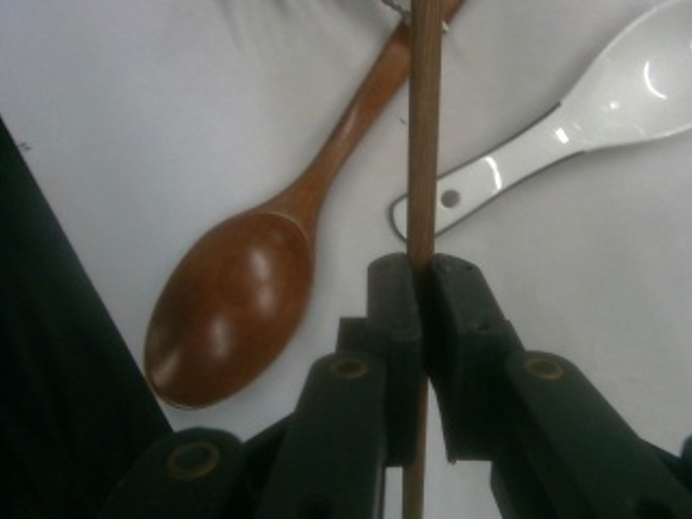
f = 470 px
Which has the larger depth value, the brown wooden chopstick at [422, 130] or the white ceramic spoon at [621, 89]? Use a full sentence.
Between the brown wooden chopstick at [422, 130] and the white ceramic spoon at [621, 89], the object deeper in the scene is the white ceramic spoon.
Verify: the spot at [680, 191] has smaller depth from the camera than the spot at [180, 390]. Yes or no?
no
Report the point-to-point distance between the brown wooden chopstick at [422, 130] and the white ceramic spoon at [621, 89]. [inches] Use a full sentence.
The distance separating the brown wooden chopstick at [422, 130] and the white ceramic spoon at [621, 89] is roughly 5.0 in.
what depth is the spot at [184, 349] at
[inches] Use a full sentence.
In camera coordinates, the spot at [184, 349] has a depth of 5.5 in.
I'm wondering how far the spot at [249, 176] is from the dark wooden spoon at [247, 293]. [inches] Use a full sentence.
The dark wooden spoon at [247, 293] and the spot at [249, 176] sit about 1.6 in from each other.
